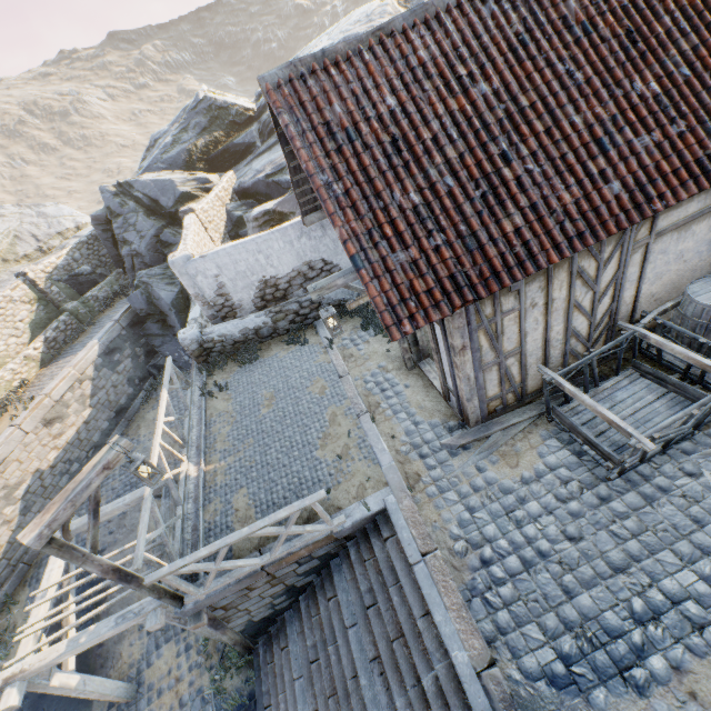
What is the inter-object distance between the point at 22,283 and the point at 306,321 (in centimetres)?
1477

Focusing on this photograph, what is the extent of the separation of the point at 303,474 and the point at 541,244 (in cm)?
588

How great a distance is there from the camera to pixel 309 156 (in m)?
5.12

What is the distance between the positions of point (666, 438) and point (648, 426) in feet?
2.58

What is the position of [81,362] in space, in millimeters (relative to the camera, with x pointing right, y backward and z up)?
(-11458, -14875, -302)

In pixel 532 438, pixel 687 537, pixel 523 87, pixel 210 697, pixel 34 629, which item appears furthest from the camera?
pixel 210 697

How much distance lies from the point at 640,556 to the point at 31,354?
68.9ft

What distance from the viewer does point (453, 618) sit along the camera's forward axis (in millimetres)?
4789

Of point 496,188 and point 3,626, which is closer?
point 496,188

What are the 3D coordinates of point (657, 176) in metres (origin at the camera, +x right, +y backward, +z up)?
(4.30, -5.06, 2.55)

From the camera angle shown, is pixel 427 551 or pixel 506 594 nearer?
pixel 506 594

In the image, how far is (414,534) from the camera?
5.71 metres

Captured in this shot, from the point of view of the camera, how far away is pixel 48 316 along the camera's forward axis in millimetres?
17109

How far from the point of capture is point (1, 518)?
11664 mm

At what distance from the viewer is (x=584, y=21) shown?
5305 mm

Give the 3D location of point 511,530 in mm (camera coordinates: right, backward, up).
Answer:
(2360, -5375, -2646)

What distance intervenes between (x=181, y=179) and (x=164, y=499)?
15877 millimetres

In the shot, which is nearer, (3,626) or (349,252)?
(349,252)

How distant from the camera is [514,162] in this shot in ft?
16.6

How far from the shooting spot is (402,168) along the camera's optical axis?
510 cm

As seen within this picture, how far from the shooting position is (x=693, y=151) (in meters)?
5.07

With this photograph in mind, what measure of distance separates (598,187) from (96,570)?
877 centimetres

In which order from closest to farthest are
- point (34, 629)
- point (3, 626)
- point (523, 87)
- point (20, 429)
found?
point (523, 87) → point (34, 629) → point (3, 626) → point (20, 429)
